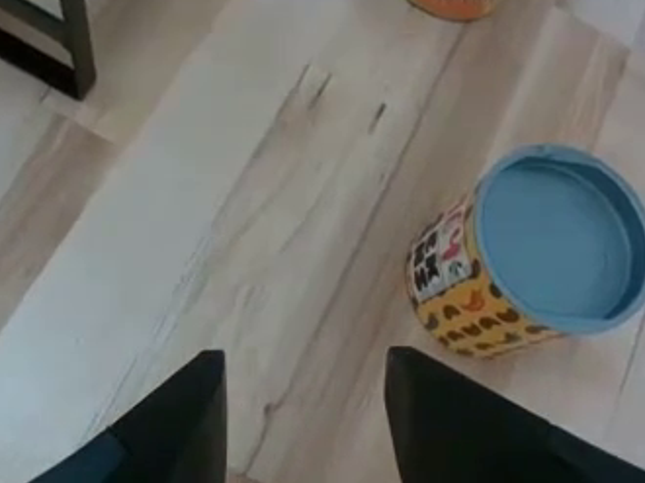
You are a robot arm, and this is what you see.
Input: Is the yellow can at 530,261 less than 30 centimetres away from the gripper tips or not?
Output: Yep.
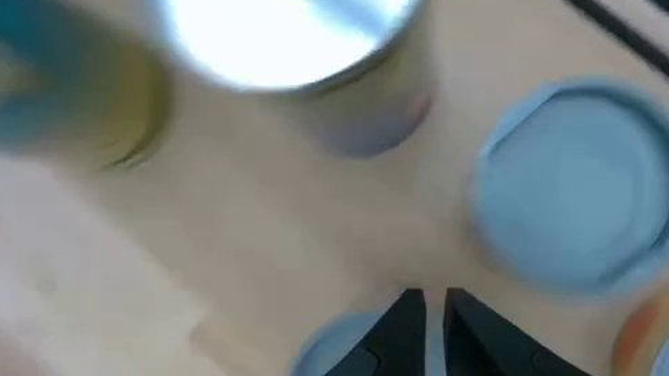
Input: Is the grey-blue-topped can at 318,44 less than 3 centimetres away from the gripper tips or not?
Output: Nope.
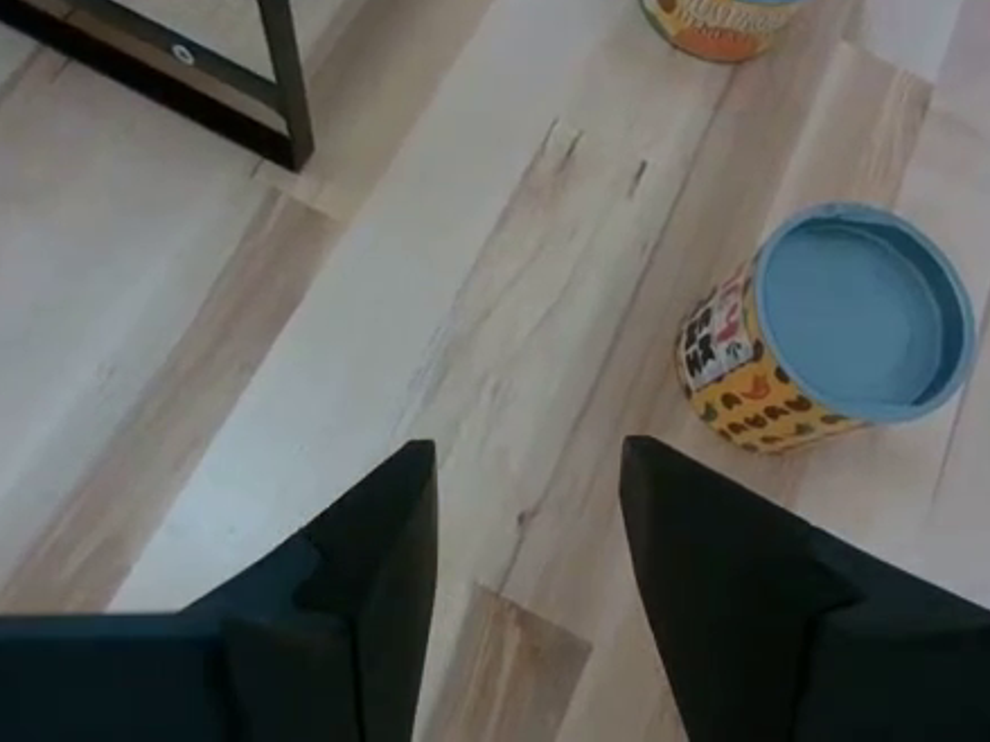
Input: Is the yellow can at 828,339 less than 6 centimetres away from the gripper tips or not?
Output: Nope.
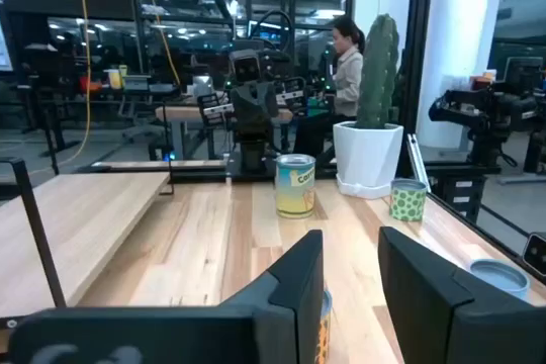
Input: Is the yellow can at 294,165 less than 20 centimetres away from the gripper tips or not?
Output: Nope.
